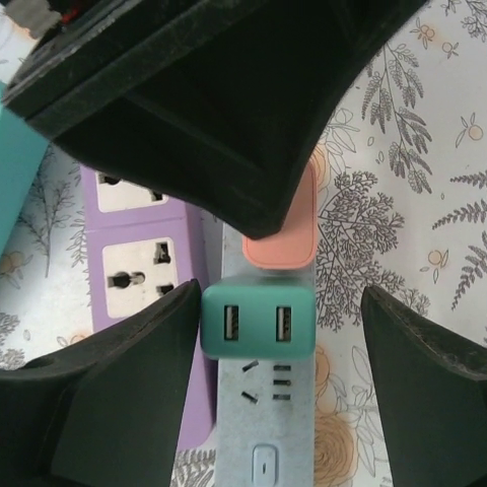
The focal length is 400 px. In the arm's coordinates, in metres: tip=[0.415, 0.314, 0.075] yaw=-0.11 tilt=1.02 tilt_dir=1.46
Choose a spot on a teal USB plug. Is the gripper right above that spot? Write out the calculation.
Teal USB plug: pixel (259, 323)
Going straight down, the gripper lands at: (280, 293)
Gap right in the picture ≈ -0.007 m
Gap up in the picture ≈ -0.010 m
Picture right, in the arm's axes = (cos(yaw), sin(yaw)) = (cos(-0.11), sin(-0.11)) = (0.994, -0.110)
Picture up, in the arm's axes = (-sin(yaw), cos(yaw)) = (0.110, 0.994)
Move = gap right · picture right + gap up · picture up = -0.007 · (0.994, -0.110) + (-0.010) · (0.110, 0.994) = (-0.008, -0.009) m
New position = tip + move = (0.415, 0.314) + (-0.008, -0.009) = (0.407, 0.305) m
Distance to move = √((-0.008)² + (-0.009)²) = 0.012 m
Lined up (within 0.02 m)? 0.012 < 0.02, so yes
